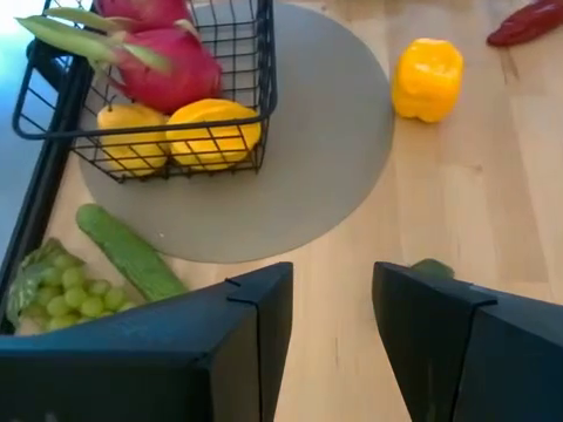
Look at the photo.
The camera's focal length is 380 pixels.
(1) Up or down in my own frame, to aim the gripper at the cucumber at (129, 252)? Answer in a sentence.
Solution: It's down in the gripper's frame.
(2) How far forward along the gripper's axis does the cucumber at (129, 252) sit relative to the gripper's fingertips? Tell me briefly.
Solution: Around 9.3 inches to go.
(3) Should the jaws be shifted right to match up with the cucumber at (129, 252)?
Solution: no
